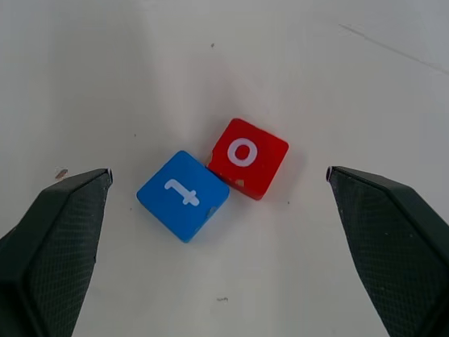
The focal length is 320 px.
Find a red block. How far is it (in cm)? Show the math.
Location: (247, 155)
Opposite edges: (217, 143), (275, 173)
Size in pixels = sqrt((275 - 217)**2 + (173 - 143)**2) = 65 px
Physical size ~ 3.3 cm
Distance = focal length * physical size / size in pixels = 320 * 3.3 / 65 = 16.2 cm
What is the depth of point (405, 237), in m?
0.067
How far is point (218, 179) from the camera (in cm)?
15.2
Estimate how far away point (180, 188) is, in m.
0.151
